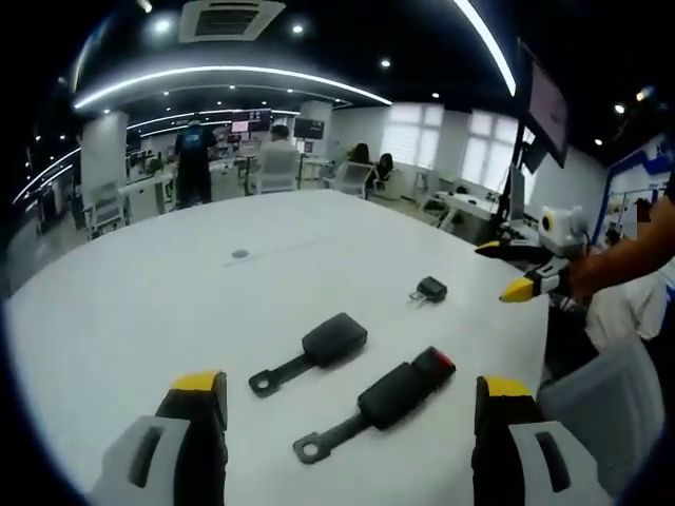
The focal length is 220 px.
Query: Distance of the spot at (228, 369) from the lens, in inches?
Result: around 8.5 inches
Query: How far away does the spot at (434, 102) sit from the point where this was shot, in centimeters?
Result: around 375.6 centimeters
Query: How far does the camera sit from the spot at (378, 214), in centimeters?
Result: around 86.8 centimeters
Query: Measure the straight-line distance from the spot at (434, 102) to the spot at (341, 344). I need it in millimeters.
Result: around 5636 millimeters
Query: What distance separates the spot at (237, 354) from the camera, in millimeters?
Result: around 238 millimeters
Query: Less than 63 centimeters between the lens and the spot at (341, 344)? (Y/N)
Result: Y
